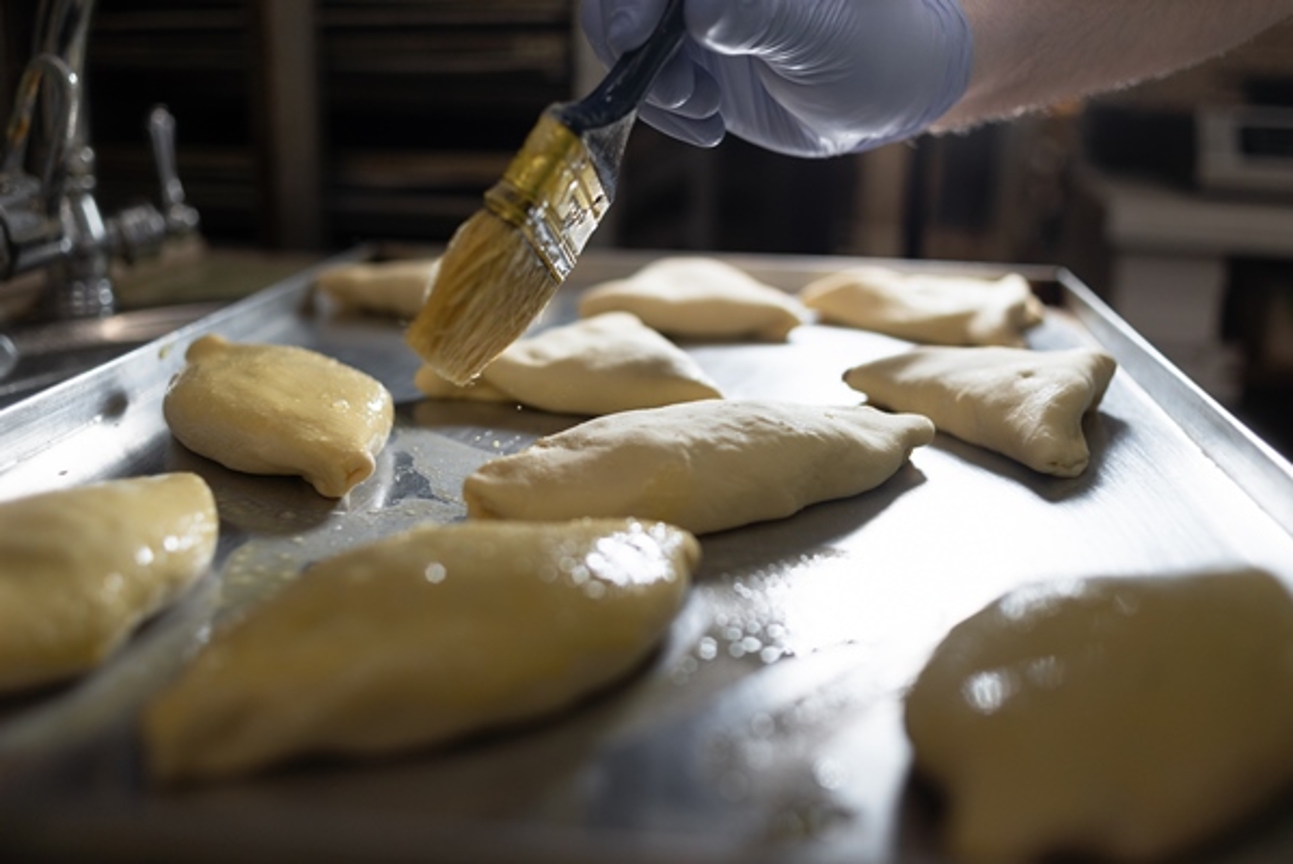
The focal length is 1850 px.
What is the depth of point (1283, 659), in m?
0.412
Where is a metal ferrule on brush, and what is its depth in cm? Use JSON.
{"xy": [551, 195], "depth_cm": 50.8}
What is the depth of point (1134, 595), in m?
0.427
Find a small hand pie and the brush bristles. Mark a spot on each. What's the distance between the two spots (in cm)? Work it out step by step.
Small hand pie: at (424, 642), depth ≈ 40.6 cm
Brush bristles: at (480, 299), depth ≈ 51.3 cm
Offset in the image plane ≈ 8.3 cm
Depth offset = 51.3 - 40.6 = 10.7 cm
Total distance = √(offset in the image plane² + depth offset²) = √(8.3² + 10.7²) = 13.5 cm
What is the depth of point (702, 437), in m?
0.518
